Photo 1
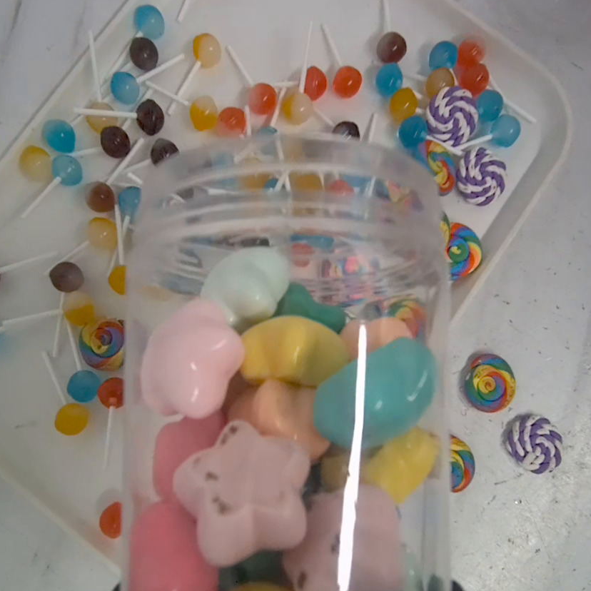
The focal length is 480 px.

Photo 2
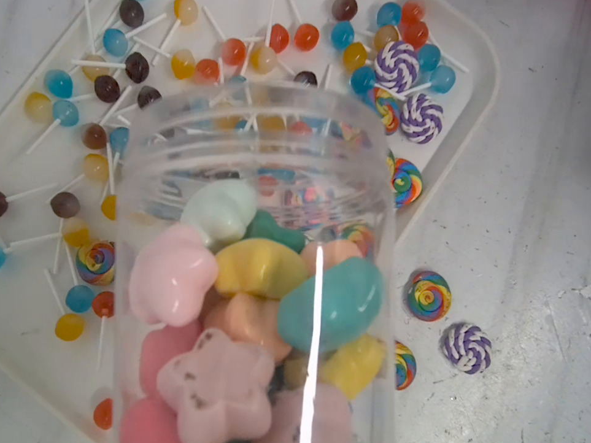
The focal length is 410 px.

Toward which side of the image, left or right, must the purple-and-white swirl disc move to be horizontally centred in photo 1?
left
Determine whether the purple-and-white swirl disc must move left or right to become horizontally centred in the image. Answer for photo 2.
left
